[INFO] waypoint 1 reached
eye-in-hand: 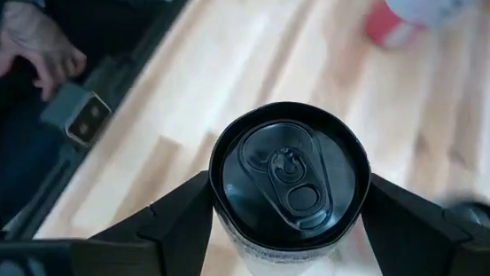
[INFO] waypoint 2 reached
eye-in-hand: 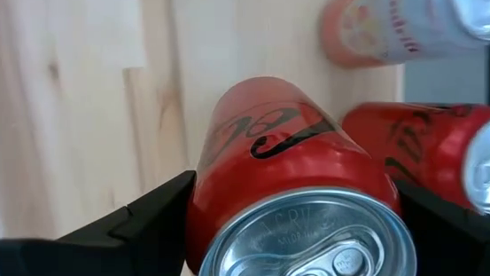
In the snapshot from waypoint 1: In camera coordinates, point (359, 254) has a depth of 0.286 m.
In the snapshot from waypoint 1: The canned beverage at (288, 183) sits 0.094 m from the camera.
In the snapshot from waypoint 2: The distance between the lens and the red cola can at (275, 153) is 0.072 m.
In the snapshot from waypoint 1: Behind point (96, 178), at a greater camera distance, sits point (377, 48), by 0.073 m.
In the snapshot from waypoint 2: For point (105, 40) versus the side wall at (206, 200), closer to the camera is the side wall at (206, 200).
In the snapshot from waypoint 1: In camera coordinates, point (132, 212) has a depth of 0.284 m.
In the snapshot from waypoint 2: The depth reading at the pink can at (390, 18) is 0.158 m.
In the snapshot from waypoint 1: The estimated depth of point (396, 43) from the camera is 0.349 m.
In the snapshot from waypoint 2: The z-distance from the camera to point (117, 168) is 0.266 m.
